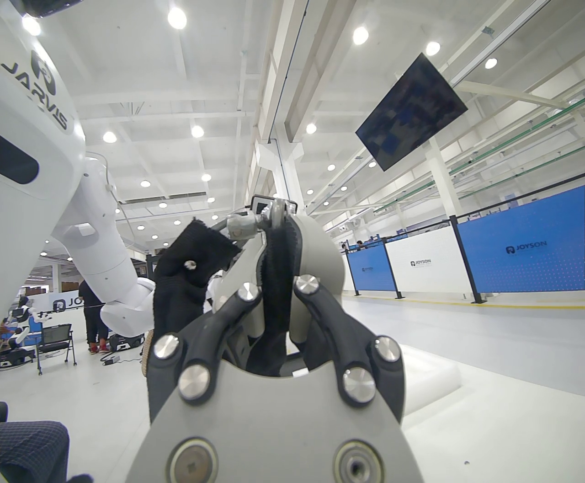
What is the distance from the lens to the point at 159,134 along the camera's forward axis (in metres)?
3.585

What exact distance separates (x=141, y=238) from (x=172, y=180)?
75.70 inches

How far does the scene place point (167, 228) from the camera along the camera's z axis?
589.2 cm

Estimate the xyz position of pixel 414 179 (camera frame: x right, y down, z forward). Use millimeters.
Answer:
(2986, -1248, 4740)

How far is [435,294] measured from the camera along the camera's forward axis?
3595 millimetres

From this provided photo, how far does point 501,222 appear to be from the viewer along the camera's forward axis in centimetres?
239.8

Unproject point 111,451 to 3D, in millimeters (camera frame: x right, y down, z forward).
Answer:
(-1056, 1351, 1262)

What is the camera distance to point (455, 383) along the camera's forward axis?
408mm

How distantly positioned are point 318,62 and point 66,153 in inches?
134.78

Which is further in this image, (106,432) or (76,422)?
(76,422)

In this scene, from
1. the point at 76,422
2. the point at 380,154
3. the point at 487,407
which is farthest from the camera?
the point at 380,154

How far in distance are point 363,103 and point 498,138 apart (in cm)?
274.4

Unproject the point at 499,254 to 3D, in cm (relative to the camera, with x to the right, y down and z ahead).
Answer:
(266.0, 22.2, 245.8)

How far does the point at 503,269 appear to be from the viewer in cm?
243.4

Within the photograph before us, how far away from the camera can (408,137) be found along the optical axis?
2884 millimetres

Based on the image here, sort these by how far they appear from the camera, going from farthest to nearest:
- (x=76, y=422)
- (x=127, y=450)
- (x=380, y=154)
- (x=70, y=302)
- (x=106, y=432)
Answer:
(x=70, y=302) → (x=380, y=154) → (x=76, y=422) → (x=106, y=432) → (x=127, y=450)

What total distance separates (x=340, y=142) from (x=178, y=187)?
149.20 inches

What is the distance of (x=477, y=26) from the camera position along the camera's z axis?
7.903ft

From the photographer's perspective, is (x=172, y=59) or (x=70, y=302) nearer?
(x=172, y=59)

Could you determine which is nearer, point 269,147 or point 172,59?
point 172,59

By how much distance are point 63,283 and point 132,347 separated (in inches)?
102.09

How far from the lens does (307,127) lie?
12.902ft

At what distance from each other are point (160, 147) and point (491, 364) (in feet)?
16.575
